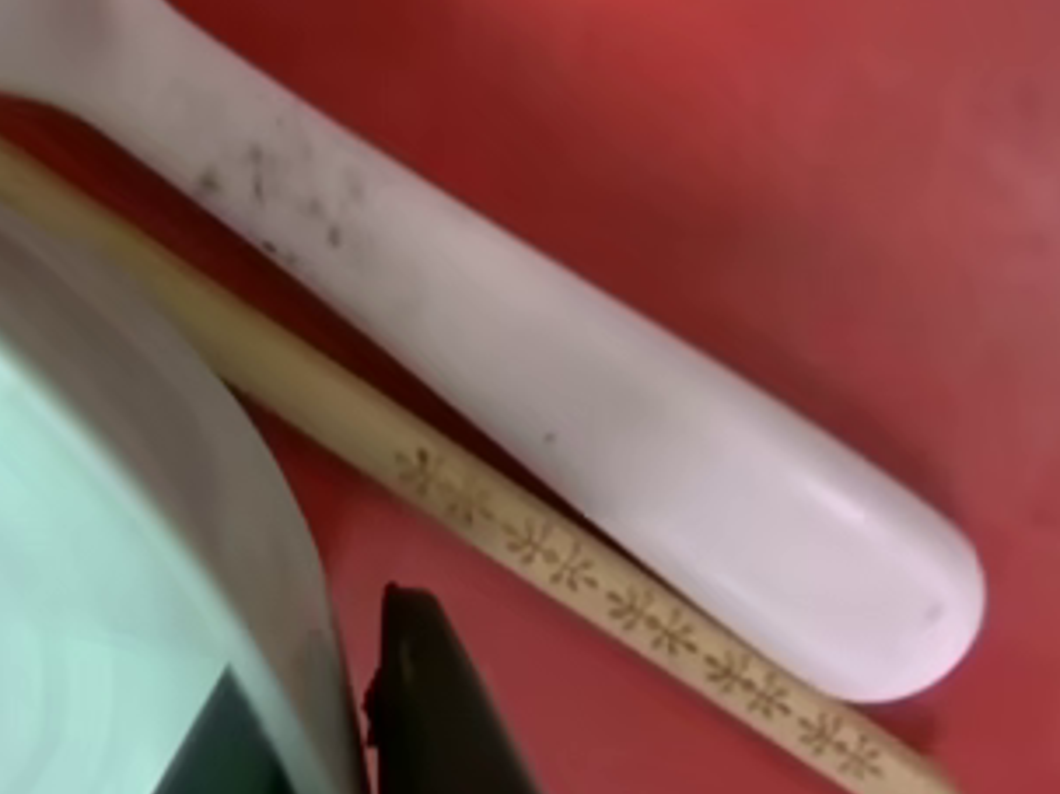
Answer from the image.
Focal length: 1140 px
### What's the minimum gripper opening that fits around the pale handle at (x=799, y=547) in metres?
Approximately 0.016 m.

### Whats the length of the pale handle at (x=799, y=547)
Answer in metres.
Approximately 0.102 m.

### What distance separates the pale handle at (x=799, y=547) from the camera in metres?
Approximately 0.111 m.

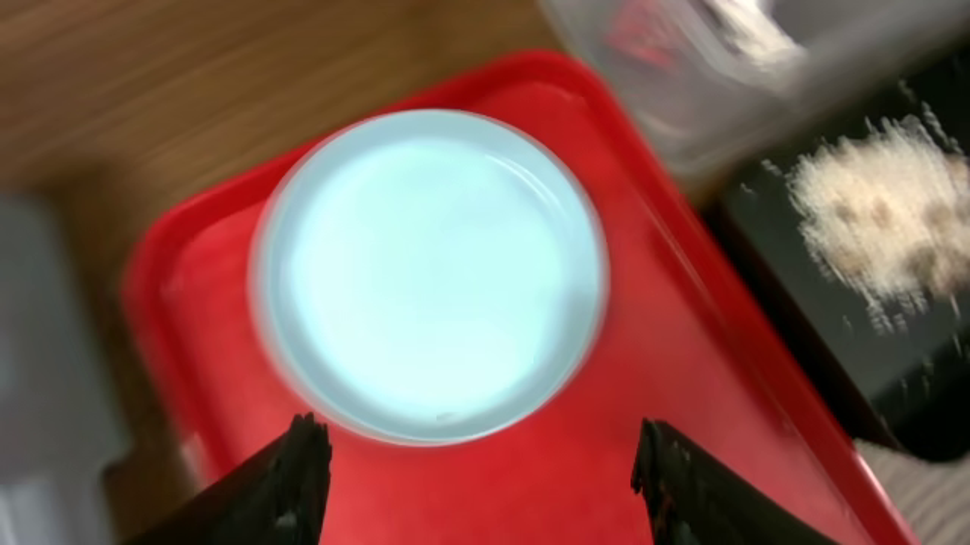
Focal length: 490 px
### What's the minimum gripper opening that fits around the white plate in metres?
Approximately 0.185 m.

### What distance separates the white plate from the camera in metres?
Approximately 0.278 m.

